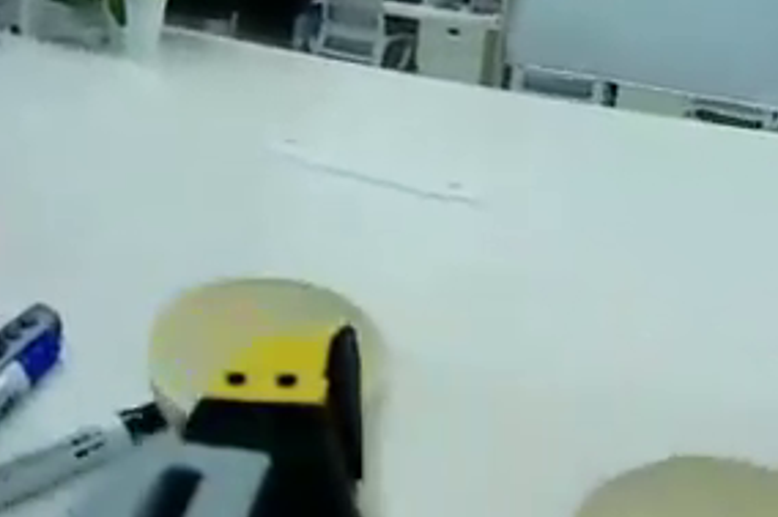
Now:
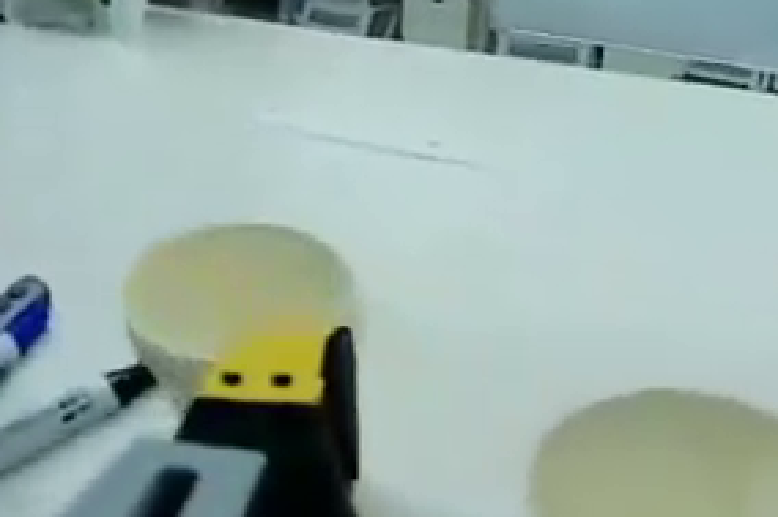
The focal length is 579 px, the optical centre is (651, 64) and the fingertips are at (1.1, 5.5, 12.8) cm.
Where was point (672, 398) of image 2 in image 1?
[707, 465]
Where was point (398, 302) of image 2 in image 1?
[414, 346]
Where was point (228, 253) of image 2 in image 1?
[248, 302]
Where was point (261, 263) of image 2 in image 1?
[280, 311]
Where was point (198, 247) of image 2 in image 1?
[218, 297]
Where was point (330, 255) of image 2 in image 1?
[353, 309]
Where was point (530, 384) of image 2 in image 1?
[549, 433]
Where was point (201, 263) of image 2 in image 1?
[221, 314]
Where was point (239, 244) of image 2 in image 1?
[260, 296]
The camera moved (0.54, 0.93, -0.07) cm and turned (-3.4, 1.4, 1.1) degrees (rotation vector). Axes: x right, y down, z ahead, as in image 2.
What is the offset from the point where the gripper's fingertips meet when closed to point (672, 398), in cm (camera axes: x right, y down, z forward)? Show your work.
Match in image 1: (707, 465)
Lens distortion: too large to triangulate
Depth ~ 12.8 cm
Right of the camera ~ 0.5 cm
Down from the camera ~ 8.4 cm
Offset = (right, down, depth) - fingertips = (0.5, 8.4, 12.8) - (1.1, 5.5, 12.8) = (-0.6, 2.9, 0.0) cm
Between the fingers? no
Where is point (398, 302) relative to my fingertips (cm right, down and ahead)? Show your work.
Match in image 1: (414, 346)
Lens distortion: large, but it has little effect on this depth
Without the rotation = (414, 346) rotated by (3.4, -1.4, -1.1) degrees = (409, 312)
Disparity in x = 409 - 398 = 11 px
Pixels from centre = 409 - 651 = -242 px
Depth = (focal length * move right - pixels from centre * move ahead) / disparity = (579 * 0.54 - (-242) * (-0.07)) / 11 = (312.66 - 16.94) / 11 = 295.72 / 11 = 26.9 cm
Right of the camera ~ -13.5 cm
Down from the camera ~ 12.8 cm
Offset = (right, down, depth) - fingertips = (-13.5, 12.8, 26.9) - (1.1, 5.5, 12.8) = (-14.6, 7.3, 14.1) cm
Between the fingers? no
